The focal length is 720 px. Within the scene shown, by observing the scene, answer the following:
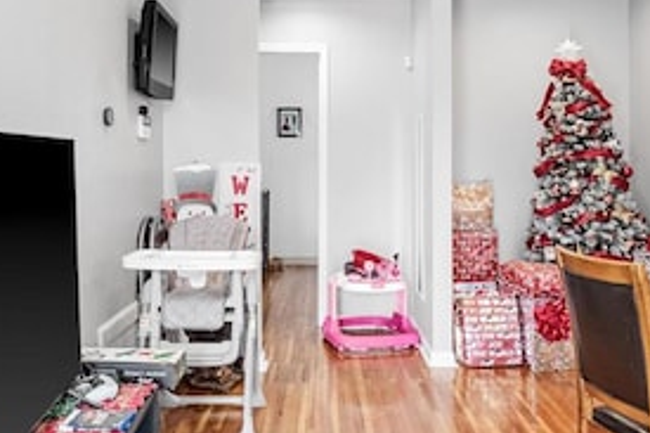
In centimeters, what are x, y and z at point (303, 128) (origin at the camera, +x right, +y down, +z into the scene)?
(-28, -112, 911)

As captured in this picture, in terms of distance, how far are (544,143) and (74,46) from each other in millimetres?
3593

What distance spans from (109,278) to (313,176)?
580 cm

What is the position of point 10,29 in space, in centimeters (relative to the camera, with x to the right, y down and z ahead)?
(-100, -60, 225)

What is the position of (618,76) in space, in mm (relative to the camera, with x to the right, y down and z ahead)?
(2296, -1104, 5697)

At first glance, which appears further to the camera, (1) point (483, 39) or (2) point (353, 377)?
(1) point (483, 39)

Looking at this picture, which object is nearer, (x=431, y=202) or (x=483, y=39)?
(x=431, y=202)

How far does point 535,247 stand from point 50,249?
13.7 ft

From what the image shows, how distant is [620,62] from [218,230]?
12.5 ft

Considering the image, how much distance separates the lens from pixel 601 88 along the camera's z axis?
5.70 m

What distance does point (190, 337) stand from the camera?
11.7 feet

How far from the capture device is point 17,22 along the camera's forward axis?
230cm

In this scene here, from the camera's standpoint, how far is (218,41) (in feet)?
14.5

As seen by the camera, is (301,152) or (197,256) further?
(301,152)

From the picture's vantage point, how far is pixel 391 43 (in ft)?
18.9

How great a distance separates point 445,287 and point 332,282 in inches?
42.0

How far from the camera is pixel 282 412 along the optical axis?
386cm

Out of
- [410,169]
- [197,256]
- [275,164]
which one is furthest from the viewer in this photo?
[275,164]

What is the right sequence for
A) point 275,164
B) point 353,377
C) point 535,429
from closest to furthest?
point 535,429, point 353,377, point 275,164

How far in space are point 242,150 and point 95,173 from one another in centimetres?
140

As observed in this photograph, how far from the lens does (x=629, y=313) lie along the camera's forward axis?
2.16 m

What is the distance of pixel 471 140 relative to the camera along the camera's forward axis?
224 inches

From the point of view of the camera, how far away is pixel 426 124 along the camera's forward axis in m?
4.84
